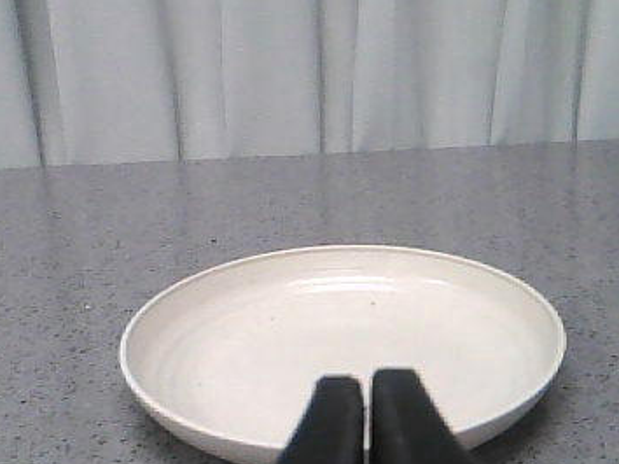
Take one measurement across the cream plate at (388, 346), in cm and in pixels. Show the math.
Physical size ≈ 19.2 cm
Opposite edges: (124, 375), (561, 328)
Size in pixels = √((561 - 124)² + (375 - 328)²) = 440 px
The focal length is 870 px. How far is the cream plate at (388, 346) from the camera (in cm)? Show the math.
Depth = focal length × physical size / size in pixels = 870 × 19.2 / 440 = 38.0 cm
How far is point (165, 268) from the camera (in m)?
0.545
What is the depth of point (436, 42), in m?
0.803
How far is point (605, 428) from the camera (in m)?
0.364
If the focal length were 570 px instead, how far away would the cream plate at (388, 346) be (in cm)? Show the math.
Depth = focal length × physical size / size in pixels = 570 × 19.2 / 440 = 24.9 cm
